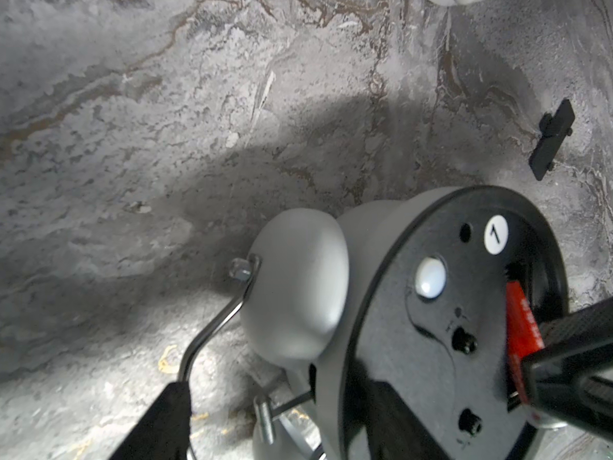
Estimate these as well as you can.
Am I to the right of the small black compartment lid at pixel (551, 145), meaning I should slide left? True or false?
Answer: False.
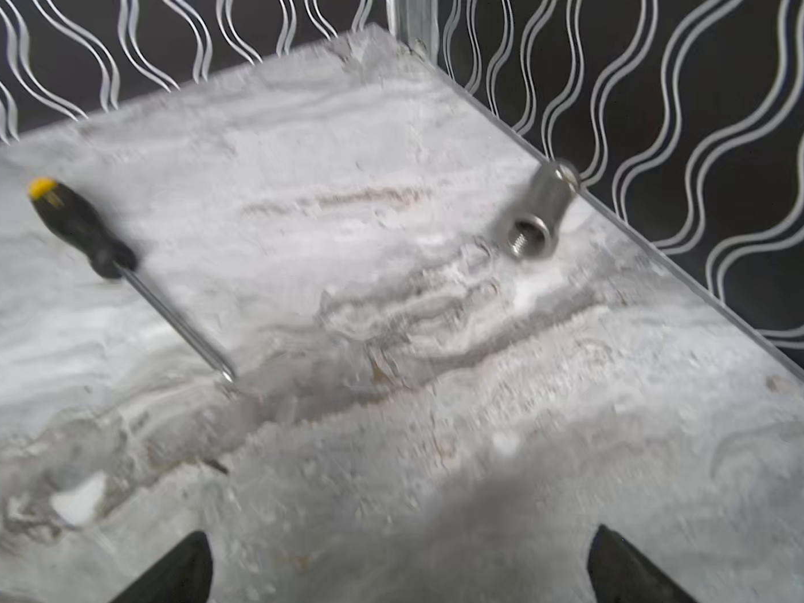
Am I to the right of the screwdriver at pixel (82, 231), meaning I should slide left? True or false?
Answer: True.
